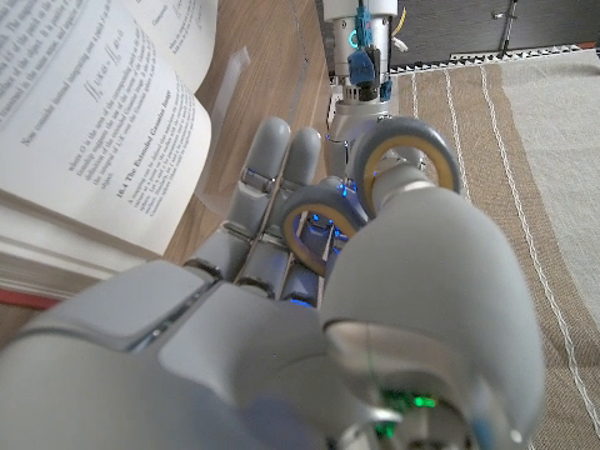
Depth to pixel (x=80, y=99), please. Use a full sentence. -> The distance from the camera to pixel (x=80, y=99) is 6.2 inches.
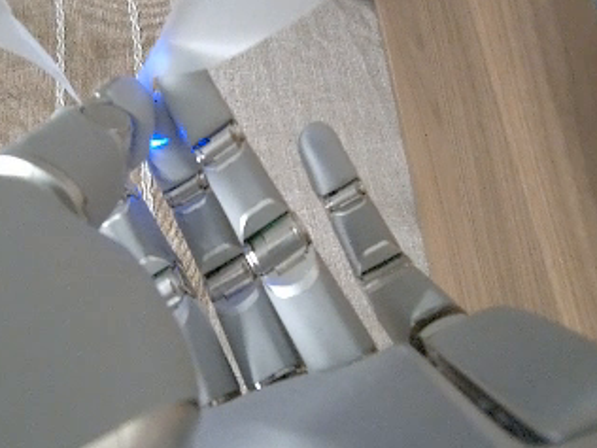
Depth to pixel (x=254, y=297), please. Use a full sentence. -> The distance from the camera to pixel (x=254, y=297) is 4.3 inches.
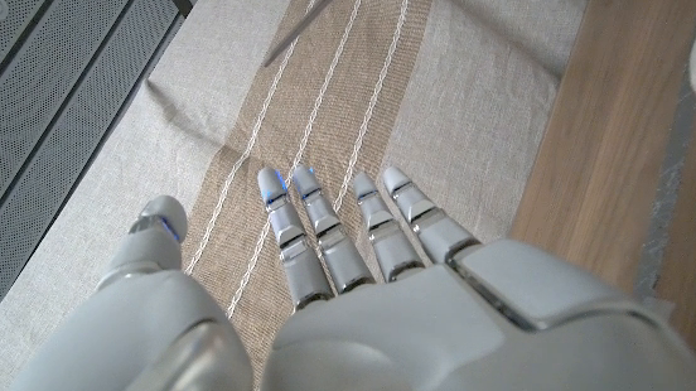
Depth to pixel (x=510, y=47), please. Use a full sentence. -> The distance from the camera to pixel (x=510, y=47) is 23.5 inches.
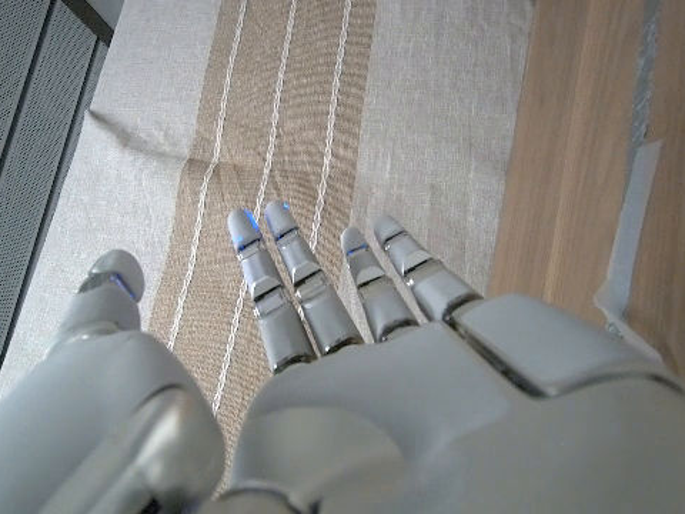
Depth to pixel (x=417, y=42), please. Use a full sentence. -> The distance from the camera to pixel (x=417, y=42) is 23.1 inches.
